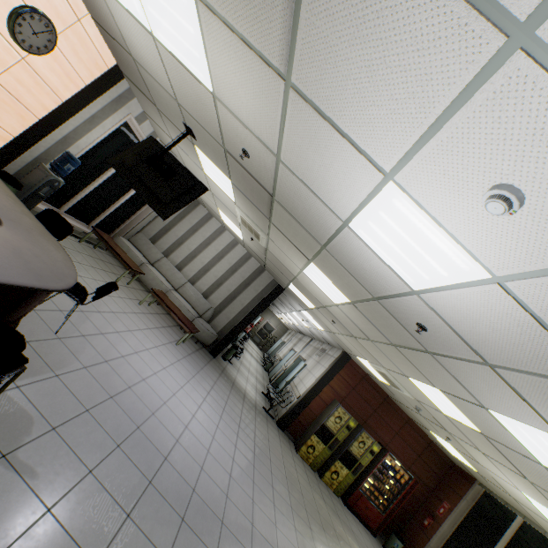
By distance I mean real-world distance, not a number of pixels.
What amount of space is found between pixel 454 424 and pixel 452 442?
2065 millimetres

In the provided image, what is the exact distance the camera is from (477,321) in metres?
2.41

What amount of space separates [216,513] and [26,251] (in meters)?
3.63

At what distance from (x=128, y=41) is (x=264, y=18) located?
3264 millimetres

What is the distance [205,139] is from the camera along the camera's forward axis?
14.6 feet

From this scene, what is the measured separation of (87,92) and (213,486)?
6748 mm

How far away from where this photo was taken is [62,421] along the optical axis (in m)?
2.64

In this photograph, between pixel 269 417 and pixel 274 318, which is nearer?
pixel 269 417

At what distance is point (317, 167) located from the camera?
256 cm

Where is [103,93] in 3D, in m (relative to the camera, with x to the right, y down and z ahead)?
(-3.20, -3.40, 5.32)

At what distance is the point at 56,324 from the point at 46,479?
2.19 m

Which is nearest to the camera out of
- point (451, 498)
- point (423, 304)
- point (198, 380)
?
point (423, 304)

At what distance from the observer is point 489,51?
1.07m

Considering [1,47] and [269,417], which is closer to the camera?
[1,47]

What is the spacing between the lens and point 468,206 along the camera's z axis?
1.64 meters

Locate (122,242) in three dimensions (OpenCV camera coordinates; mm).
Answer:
(-4787, -1001, 8905)

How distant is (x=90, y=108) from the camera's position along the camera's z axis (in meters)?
5.38

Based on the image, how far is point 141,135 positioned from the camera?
6.76m

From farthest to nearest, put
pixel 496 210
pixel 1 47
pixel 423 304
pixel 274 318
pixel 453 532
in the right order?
pixel 274 318 > pixel 453 532 > pixel 1 47 > pixel 423 304 > pixel 496 210

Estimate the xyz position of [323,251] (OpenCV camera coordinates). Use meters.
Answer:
(0.71, -0.33, 4.04)

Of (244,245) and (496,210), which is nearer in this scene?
(496,210)

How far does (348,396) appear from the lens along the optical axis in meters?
9.44

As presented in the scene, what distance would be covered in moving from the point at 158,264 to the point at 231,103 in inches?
299
